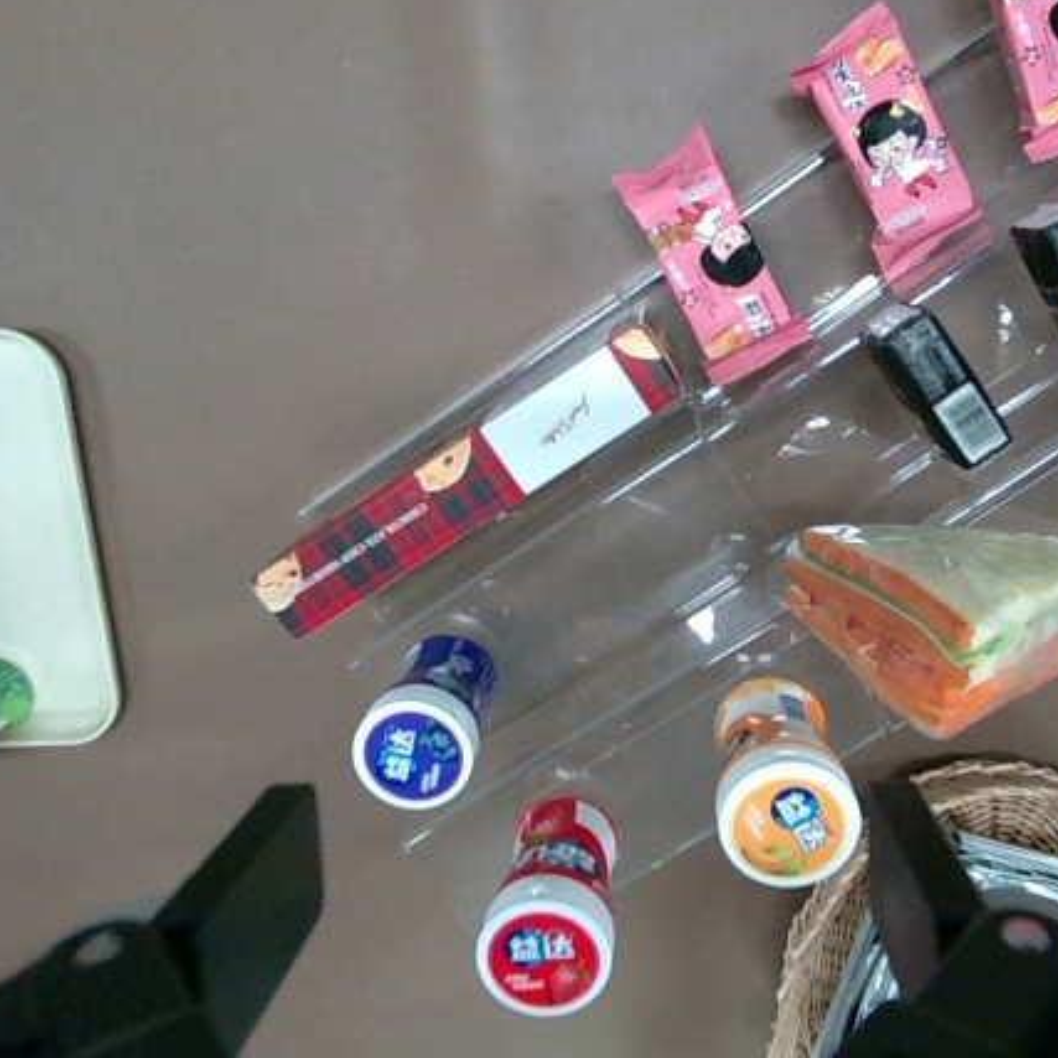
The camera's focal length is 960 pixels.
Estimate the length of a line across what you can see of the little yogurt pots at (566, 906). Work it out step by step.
Real span: about 5.0 cm
Endpoints: (491, 903), (612, 909)
Span in the image = sqrt((612 - 491)^2 + (909 - 903)^2) = 121 px
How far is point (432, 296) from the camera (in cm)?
55.8
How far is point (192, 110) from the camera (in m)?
0.539
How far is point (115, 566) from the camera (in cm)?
59.7
